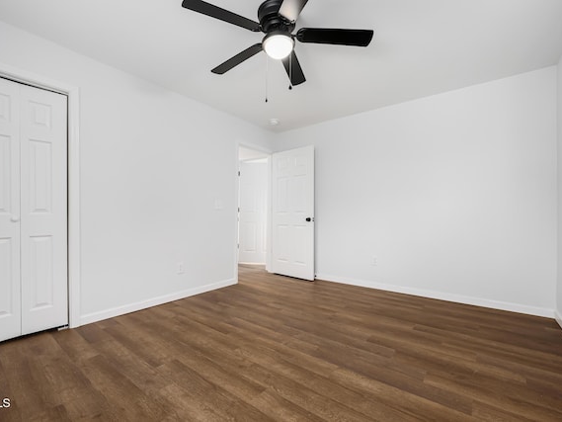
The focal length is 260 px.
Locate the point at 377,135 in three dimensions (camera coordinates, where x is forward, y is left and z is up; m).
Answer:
(3.82, -1.39, 1.08)

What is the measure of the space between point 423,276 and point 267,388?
269cm

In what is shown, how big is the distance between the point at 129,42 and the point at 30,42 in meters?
0.80

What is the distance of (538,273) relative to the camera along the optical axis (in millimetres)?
2818

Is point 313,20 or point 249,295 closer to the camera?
point 313,20

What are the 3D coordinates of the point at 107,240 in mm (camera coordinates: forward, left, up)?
(2616, 1763, -301)

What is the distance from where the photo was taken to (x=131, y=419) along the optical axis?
1.32 m

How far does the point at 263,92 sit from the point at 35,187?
2.50 metres

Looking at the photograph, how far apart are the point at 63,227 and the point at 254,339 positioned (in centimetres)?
201

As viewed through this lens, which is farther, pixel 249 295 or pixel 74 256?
pixel 249 295

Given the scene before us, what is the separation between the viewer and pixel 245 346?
2.08 m

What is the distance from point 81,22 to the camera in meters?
2.04

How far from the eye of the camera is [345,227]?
13.5 feet

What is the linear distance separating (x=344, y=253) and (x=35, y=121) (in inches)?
154

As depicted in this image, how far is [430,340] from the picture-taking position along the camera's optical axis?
224cm

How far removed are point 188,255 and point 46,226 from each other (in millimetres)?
1471

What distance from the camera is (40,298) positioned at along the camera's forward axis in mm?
2242

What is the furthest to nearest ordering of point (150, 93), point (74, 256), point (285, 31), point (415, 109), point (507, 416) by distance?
point (415, 109) > point (150, 93) > point (74, 256) > point (285, 31) > point (507, 416)

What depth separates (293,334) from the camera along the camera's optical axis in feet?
7.56

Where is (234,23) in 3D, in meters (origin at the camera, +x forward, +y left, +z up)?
(1.73, 0.31, 1.24)

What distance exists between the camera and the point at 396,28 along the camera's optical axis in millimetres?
2124

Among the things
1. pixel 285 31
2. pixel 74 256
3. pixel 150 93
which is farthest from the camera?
pixel 150 93

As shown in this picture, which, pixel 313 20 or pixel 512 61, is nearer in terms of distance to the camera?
pixel 313 20
